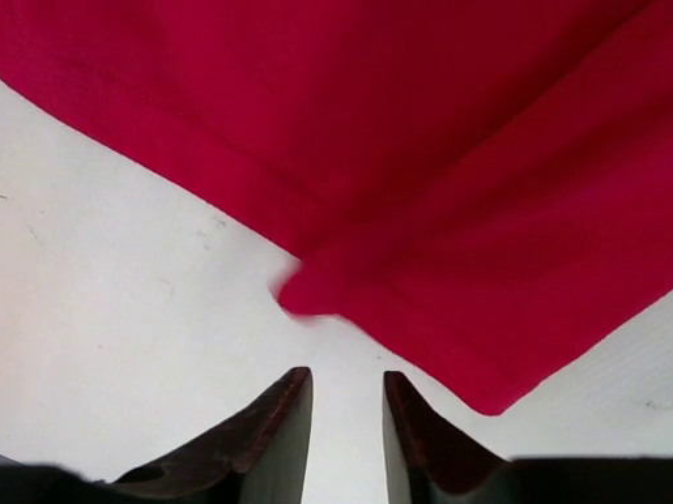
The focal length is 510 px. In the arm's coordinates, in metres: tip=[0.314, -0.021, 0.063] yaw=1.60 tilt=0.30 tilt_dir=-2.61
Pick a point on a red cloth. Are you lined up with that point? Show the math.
Red cloth: at (492, 176)
Spot straight below the gripper: (367, 304)
Gap right in the picture ~ 0.037 m
Gap up in the picture ~ 0.049 m
Picture right, in the arm's axes = (cos(yaw), sin(yaw)) = (cos(1.60), sin(1.60)) = (-0.029, 1.000)
Picture up, in the arm's axes = (-sin(yaw), cos(yaw)) = (-1.000, -0.029)
Move = gap right * picture right + gap up * picture up = 0.037 * (-0.029, 1.000) + 0.049 * (-1.000, -0.029) = (-0.050, 0.036) m
Target = tip + move = (0.314, -0.021) + (-0.050, 0.036) = (0.264, 0.015) m
Distance to move = sqrt((-0.050)**2 + 0.036**2) = 0.062 m
Lined up (within 0.02 m)? 0.062 >= 0.02, so no
